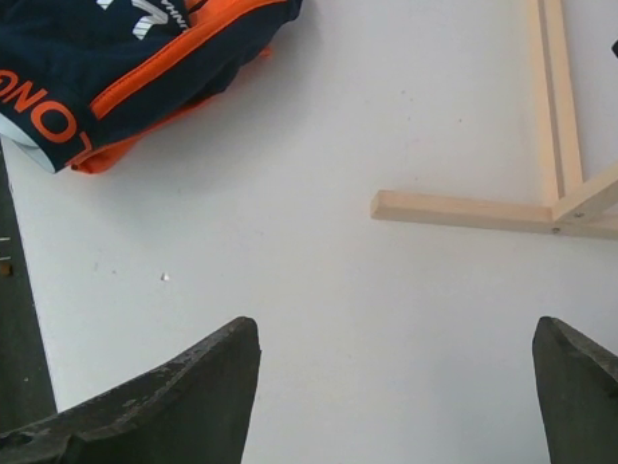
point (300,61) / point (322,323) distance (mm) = 189
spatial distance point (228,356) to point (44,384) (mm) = 259
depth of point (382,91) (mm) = 427
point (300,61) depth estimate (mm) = 425
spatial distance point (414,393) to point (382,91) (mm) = 217
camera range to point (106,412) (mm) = 91
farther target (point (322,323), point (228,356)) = point (322,323)
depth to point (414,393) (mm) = 359
